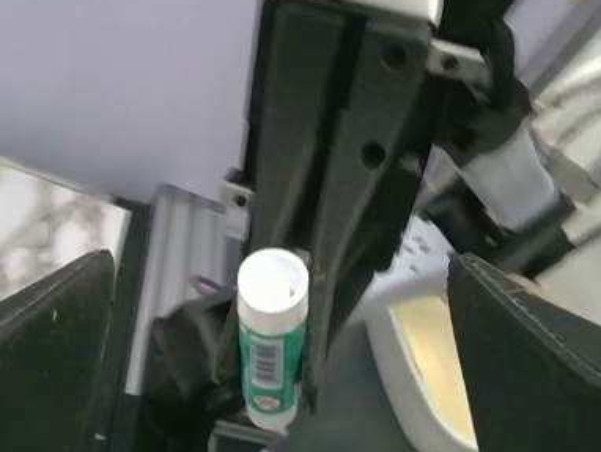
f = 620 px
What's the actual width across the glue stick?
about 1.8 cm

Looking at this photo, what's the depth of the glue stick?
about 16.2 cm

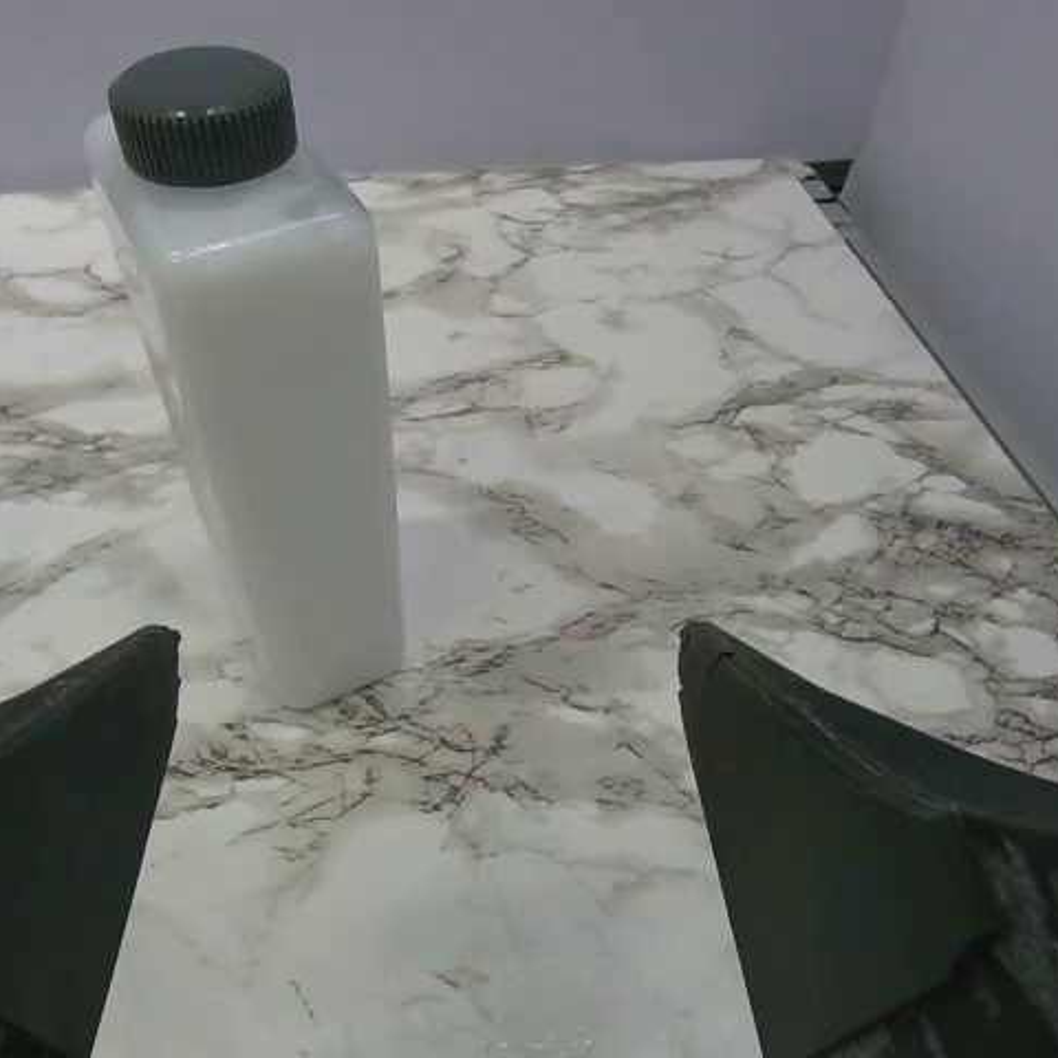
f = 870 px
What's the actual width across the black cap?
about 3.4 cm

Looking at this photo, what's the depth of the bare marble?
about 37.4 cm

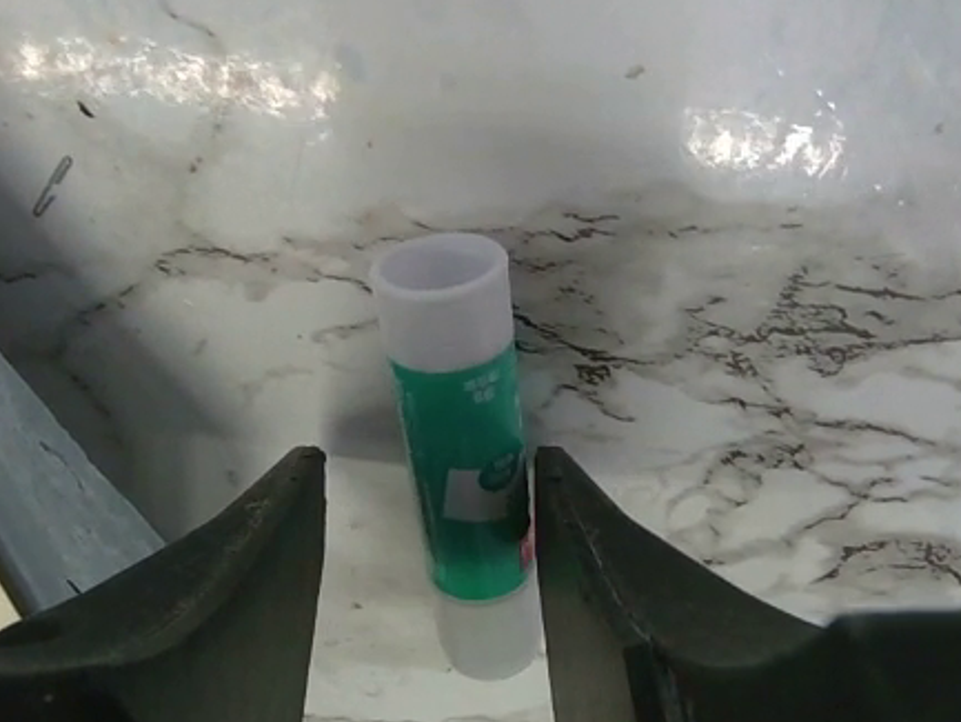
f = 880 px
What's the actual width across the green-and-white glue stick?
about 1.9 cm

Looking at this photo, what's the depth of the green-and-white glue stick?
about 12.1 cm

